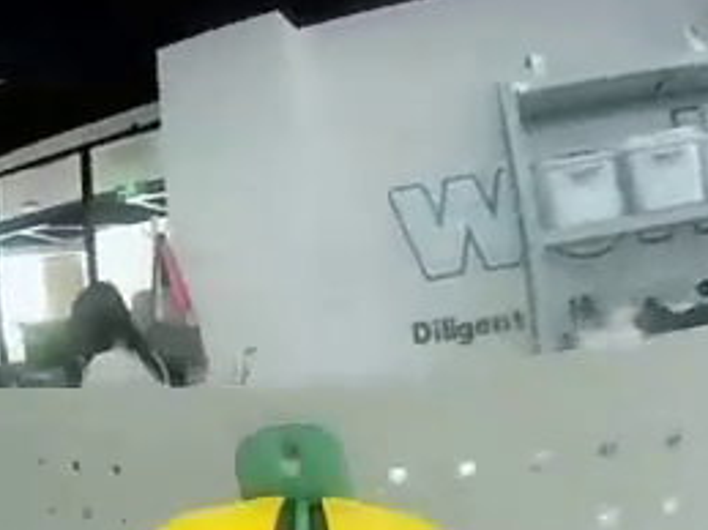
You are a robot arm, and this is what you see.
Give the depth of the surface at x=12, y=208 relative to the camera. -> 405.8 centimeters from the camera.
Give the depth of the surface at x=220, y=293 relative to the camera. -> 275.1 centimeters from the camera.
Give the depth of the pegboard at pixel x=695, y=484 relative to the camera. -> 17.6 centimeters from the camera.
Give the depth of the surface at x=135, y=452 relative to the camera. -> 23.4 centimeters from the camera.
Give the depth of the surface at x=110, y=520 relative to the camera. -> 23.8 centimeters from the camera.
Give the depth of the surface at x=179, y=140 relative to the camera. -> 284.7 centimeters from the camera.
